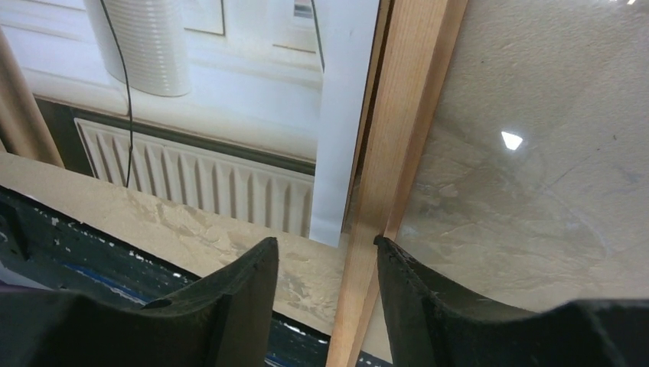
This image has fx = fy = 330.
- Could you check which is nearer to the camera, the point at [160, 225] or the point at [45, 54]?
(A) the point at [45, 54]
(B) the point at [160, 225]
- A
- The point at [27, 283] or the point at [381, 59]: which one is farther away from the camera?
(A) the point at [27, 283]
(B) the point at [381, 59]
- A
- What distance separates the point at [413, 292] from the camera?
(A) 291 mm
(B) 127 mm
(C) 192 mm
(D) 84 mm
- D
